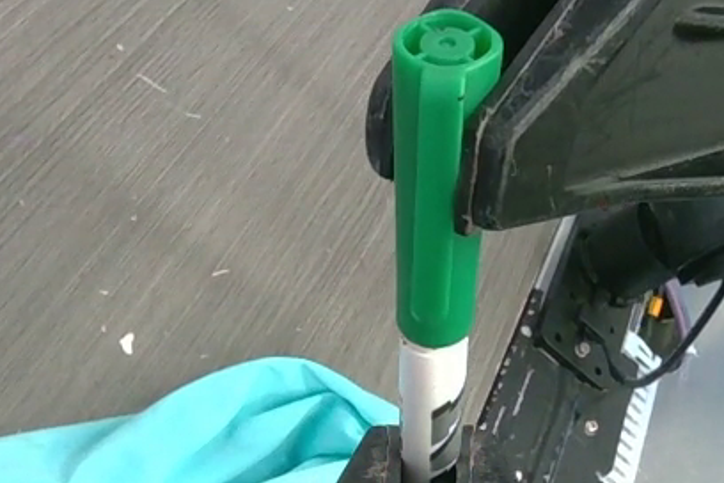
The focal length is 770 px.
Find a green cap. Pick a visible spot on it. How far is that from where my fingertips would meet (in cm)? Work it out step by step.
Where the fingertips would meet: at (419, 448), depth ≈ 14.9 cm
Green cap: at (446, 45), depth ≈ 8.5 cm
Ahead = object depth - fingertip depth = 8.5 - 14.9 = -6.4 cm
Right of the fingertips ≈ 0.4 cm
Down from the fingertips ≈ -5.2 cm
Total distance = sqrt(ahead^2 + right^2 + down^2) = sqrt((-6.4)^2 + 0.4^2 + (-5.2)^2) = 8.3 cm
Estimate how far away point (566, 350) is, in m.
0.529
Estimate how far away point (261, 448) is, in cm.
36.6
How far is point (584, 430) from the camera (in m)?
0.521
